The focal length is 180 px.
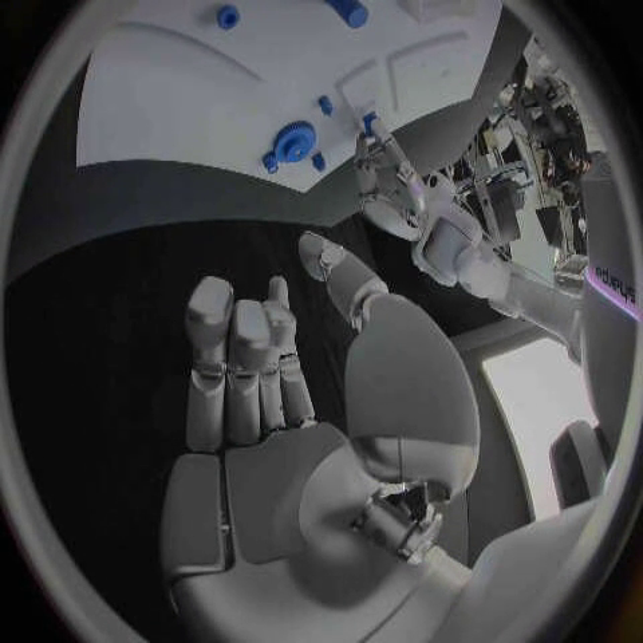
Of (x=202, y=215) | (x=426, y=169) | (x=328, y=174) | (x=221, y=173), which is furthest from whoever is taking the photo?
(x=426, y=169)

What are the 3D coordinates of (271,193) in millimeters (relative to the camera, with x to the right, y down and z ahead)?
(-91, -206, 325)

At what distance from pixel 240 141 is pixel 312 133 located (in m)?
0.095

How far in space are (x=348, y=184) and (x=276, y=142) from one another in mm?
316

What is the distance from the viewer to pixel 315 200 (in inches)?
18.14

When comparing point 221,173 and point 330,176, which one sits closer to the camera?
point 221,173

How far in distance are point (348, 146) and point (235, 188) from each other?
0.209m

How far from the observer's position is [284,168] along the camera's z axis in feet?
0.856

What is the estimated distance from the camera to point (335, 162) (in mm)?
308

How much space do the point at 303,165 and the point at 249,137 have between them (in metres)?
0.134

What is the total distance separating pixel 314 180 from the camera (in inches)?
13.57

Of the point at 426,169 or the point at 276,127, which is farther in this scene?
the point at 426,169

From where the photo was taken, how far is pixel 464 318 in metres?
2.341

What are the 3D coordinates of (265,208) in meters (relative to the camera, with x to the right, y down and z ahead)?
(-0.115, -0.204, 0.372)

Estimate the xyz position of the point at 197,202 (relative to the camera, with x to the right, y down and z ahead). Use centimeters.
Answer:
(-18.7, -14.8, 22.4)

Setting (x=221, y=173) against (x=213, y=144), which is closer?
(x=213, y=144)

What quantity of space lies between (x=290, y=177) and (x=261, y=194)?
0.203ft

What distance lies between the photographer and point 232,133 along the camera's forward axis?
14.7 centimetres

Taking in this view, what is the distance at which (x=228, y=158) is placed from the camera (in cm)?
18.0

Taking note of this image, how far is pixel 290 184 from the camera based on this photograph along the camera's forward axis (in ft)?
1.045

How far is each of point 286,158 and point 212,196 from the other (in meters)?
0.127

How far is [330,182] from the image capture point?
39.4 cm

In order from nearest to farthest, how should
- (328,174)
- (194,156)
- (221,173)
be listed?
(194,156) → (221,173) → (328,174)
